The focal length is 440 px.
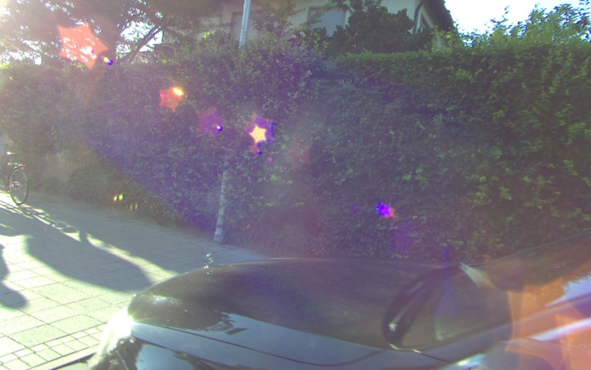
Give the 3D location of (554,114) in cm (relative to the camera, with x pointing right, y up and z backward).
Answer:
(270, 70, -452)

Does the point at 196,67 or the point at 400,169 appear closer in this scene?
the point at 400,169

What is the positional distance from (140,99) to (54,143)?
3.09 meters

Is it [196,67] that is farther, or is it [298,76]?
[196,67]

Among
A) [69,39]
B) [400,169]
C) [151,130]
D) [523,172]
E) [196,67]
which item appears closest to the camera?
[523,172]

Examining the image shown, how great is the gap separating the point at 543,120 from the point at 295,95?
3.22 m

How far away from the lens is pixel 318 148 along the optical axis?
6.23 metres

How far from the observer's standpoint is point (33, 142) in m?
9.88

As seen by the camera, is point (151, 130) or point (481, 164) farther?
point (151, 130)

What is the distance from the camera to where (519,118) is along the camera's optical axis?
4702 millimetres

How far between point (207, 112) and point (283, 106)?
4.77 feet

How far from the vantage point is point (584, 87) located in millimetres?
4358

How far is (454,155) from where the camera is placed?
5095 millimetres

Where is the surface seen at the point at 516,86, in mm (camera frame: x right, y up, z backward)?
(2395, 1022, -4704)

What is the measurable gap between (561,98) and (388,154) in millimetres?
1957

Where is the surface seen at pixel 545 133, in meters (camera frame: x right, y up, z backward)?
(2.61, 0.52, -4.54)

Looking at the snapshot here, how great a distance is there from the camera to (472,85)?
195 inches

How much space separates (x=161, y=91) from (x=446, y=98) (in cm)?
486

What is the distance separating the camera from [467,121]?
503 centimetres

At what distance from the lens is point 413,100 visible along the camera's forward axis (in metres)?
5.38

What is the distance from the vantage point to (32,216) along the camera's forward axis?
775 cm

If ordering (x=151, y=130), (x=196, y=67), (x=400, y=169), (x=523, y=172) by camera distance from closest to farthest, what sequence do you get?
(x=523, y=172) < (x=400, y=169) < (x=196, y=67) < (x=151, y=130)

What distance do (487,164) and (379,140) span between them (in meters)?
1.46
